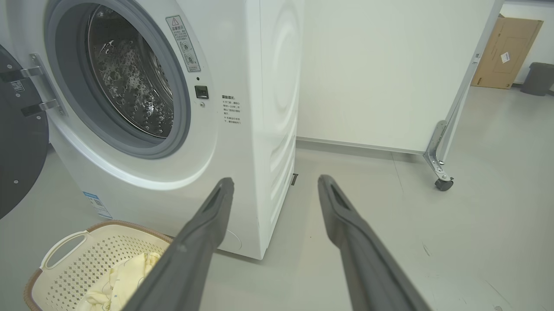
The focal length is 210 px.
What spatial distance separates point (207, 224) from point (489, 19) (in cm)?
106.4

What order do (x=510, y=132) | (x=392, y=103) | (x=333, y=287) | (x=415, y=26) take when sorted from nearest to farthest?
(x=333, y=287) < (x=415, y=26) < (x=392, y=103) < (x=510, y=132)

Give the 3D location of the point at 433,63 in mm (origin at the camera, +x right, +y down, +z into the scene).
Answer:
(583, -337, 776)

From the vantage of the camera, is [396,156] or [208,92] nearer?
[208,92]

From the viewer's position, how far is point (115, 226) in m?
0.537

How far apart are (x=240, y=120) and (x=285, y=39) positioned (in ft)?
0.697

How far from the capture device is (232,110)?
0.341m

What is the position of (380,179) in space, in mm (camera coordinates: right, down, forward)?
(441, 106, 906)

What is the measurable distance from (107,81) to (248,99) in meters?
0.408

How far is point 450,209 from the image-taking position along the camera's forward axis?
0.760 metres

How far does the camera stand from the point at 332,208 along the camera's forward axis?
0.297 ft

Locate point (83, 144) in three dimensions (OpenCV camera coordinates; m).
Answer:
(-0.474, -0.025, 0.525)

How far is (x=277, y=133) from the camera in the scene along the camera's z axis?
506 millimetres

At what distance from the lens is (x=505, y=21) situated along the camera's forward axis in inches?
72.75

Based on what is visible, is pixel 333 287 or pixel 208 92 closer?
pixel 208 92

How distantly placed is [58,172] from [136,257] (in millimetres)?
818

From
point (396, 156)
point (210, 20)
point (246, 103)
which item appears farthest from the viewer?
point (396, 156)

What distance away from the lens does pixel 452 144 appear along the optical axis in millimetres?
1152

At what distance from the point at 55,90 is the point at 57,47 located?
0.109 m

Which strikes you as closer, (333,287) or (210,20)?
(210,20)

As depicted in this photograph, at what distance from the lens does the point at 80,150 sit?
0.522 metres

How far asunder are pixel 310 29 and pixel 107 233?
2.957 feet

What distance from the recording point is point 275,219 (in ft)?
2.144
